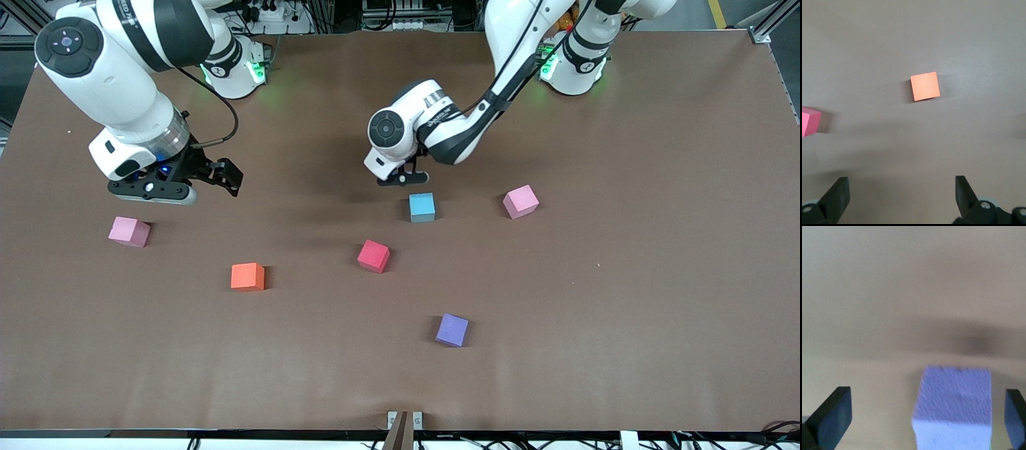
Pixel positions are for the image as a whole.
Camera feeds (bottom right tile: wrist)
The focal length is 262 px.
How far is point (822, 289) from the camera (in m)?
0.21
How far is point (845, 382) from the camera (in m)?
0.26
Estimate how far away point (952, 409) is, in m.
0.18
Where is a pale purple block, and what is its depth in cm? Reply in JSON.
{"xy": [952, 411], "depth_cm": 18.0}
